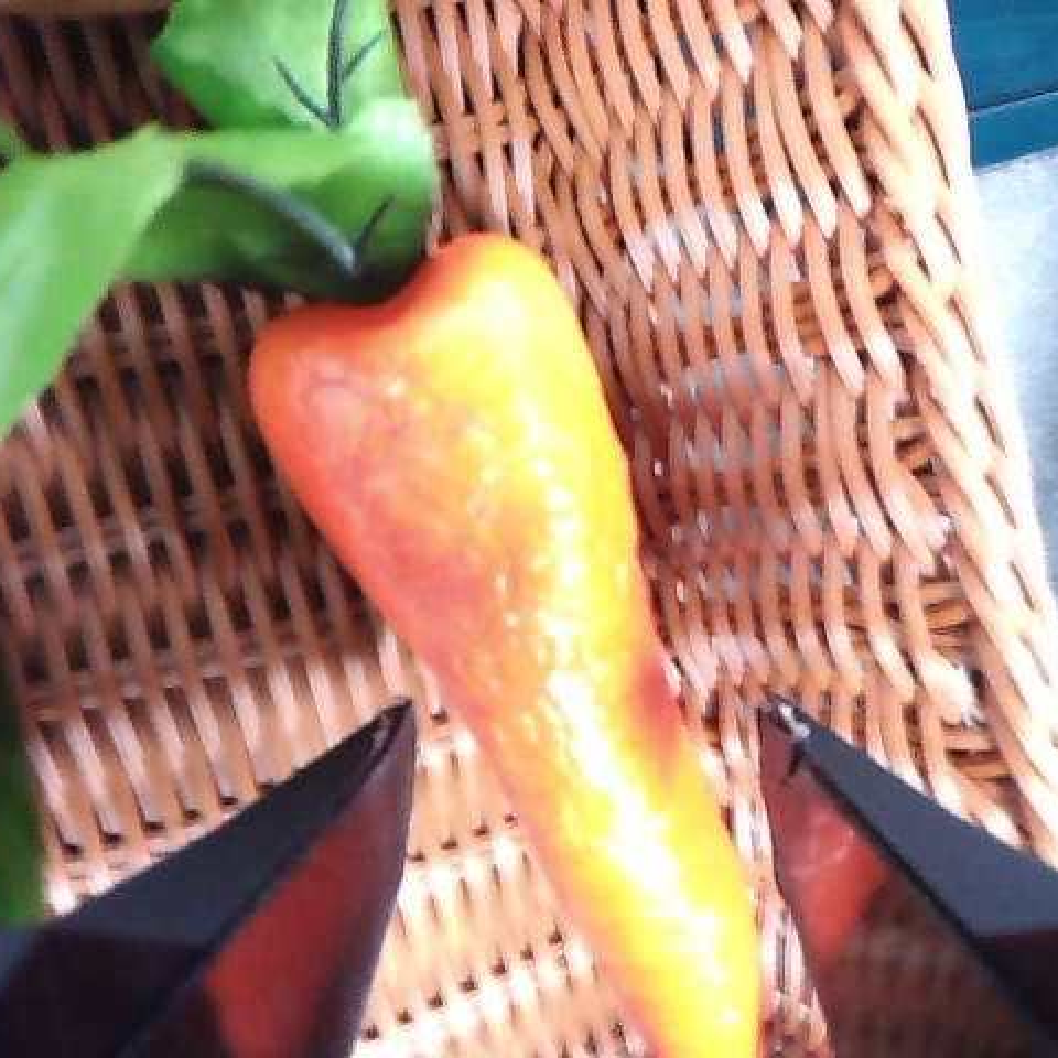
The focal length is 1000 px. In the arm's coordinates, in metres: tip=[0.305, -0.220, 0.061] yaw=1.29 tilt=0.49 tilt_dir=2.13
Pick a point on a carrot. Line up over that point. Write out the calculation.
Carrot: pixel (497, 596)
Spot straight below the gripper: (503, 708)
Error right in the picture: about -0.011 m
Error up in the picture: about 0.022 m
Picture right, in the arm's axes = (cos(yaw), sin(yaw)) = (cos(1.29), sin(1.29)) = (0.277, 0.961)
Picture up, in the arm's axes = (-sin(yaw), cos(yaw)) = (-0.961, 0.277)
Move = error right * picture right + error up * picture up = -0.011 * (0.277, 0.961) + 0.022 * (-0.961, 0.277) = (-0.024, -0.004) m
Target = tip + move = (0.305, -0.220) + (-0.024, -0.004) = (0.281, -0.224) m
Distance to move = sqrt((-0.024)^2 + (-0.004)^2) = 0.024 m
Lined up to begin with (within 0.02 m)? 0.024 >= 0.02, so no
